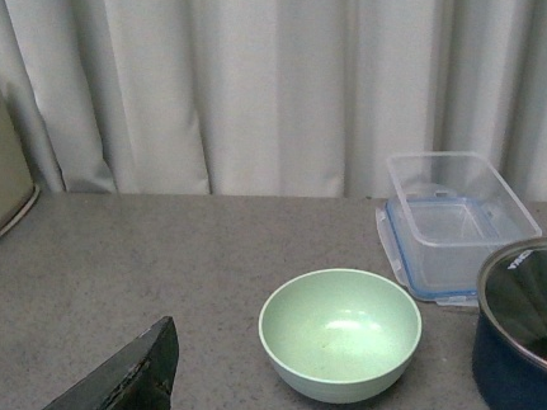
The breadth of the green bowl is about 5.1 inches.
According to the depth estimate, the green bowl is 18.9 inches from the camera.
